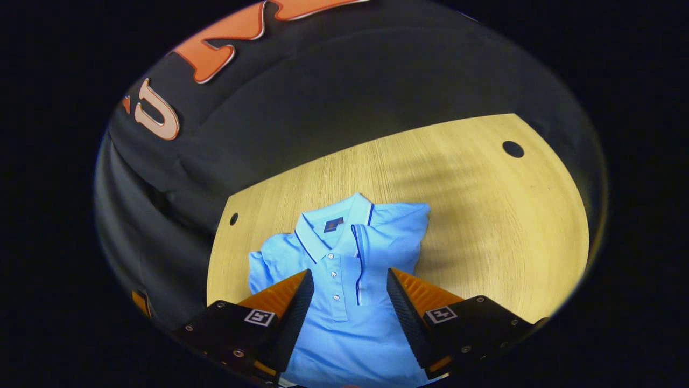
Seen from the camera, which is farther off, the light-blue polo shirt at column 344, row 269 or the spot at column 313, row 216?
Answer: The spot at column 313, row 216, I'd say.
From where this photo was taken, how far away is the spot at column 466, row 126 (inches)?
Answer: About 11.6 in from the camera.
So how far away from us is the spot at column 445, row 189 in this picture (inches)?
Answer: Roughly 10.1 in from the viewpoint.
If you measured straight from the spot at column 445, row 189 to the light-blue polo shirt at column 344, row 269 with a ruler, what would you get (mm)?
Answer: It comes to 222 mm.
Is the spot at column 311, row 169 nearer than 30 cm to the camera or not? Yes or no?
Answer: No
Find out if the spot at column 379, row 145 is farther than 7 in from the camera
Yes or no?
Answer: Yes
